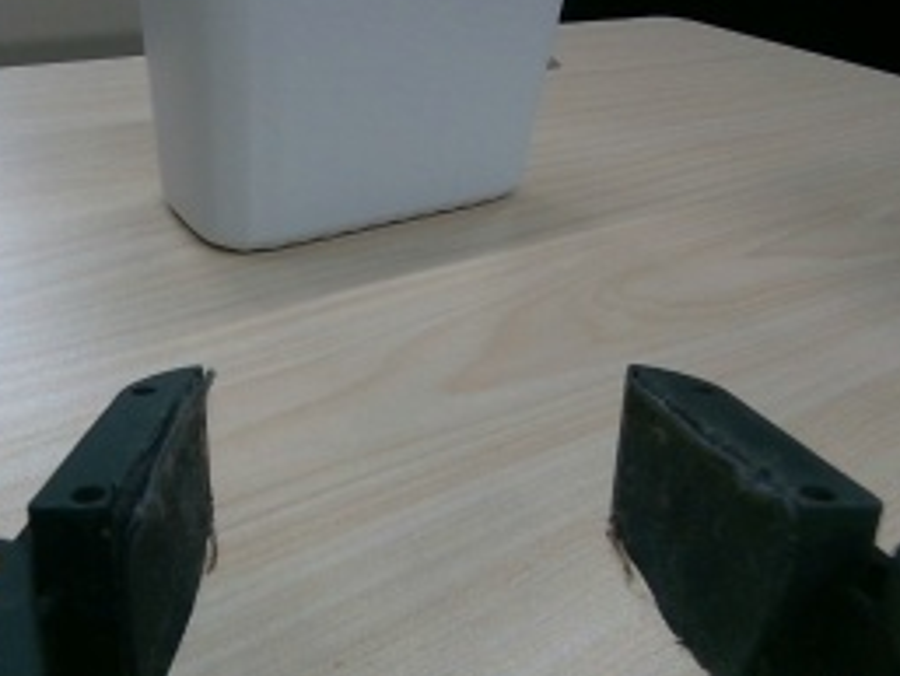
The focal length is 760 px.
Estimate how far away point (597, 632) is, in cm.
14.9
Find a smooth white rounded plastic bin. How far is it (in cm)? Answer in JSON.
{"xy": [351, 57], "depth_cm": 23.4}
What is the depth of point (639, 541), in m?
0.094
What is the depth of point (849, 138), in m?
0.415
